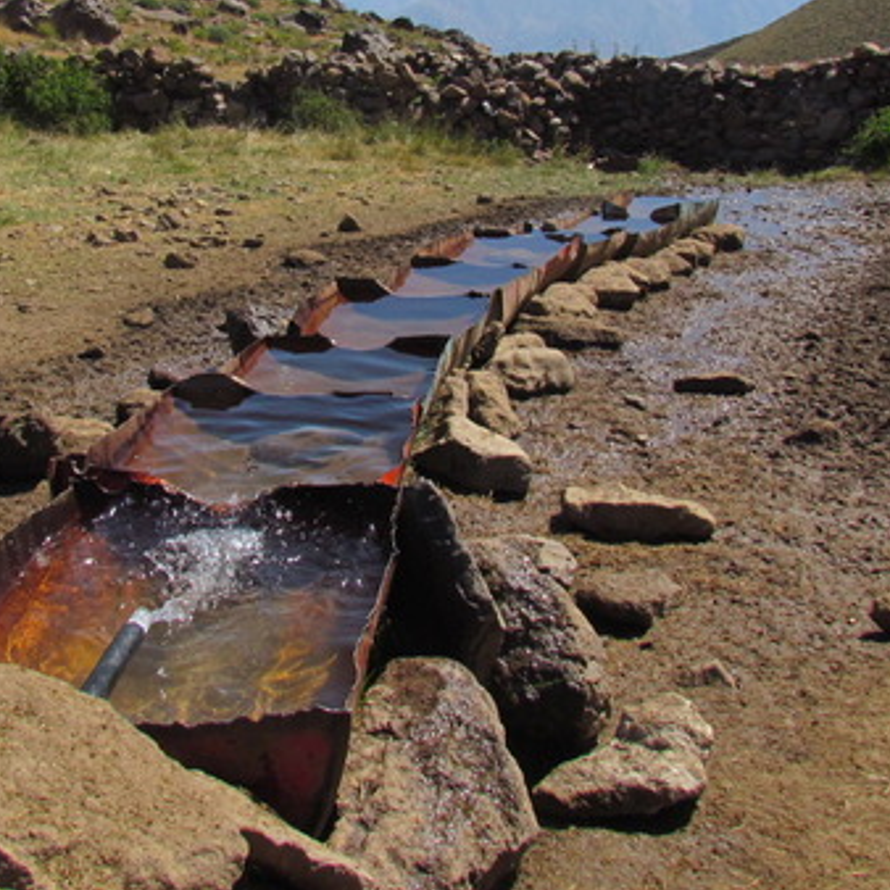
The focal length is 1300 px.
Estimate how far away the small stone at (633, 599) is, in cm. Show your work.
Edge pixels: (574, 597), (680, 594)
Actual span ≈ 31.3 cm
Span in pixels = sqrt((680 - 574)^2 + (597 - 594)^2) = 106 px
Depth = focal length * actual span / span in pixels = 1300 * 31.3 / 106 = 383.9 cm
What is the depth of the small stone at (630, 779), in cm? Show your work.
Edge pixels: (539, 782), (706, 787)
Actual span ≈ 37.1 cm
Span in pixels = sqrt((706 - 539)^2 + (787 - 782)^2) = 167 px
Depth = focal length * actual span / span in pixels = 1300 * 37.1 / 167 = 288.8 cm
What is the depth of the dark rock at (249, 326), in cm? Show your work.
Edge pixels: (228, 341), (288, 317)
Actual span ≈ 32.2 cm
Span in pixels = sqrt((288 - 228)^2 + (341 - 317)^2) = 65 px
Depth = focal length * actual span / span in pixels = 1300 * 32.2 / 65 = 644.0 cm
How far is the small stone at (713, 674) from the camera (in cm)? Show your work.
Edge pixels: (677, 678), (741, 679)
Actual span ≈ 17.3 cm
Span in pixels = sqrt((741 - 677)^2 + (679 - 678)^2) = 64 px
Depth = focal length * actual span / span in pixels = 1300 * 17.3 / 64 = 351.4 cm
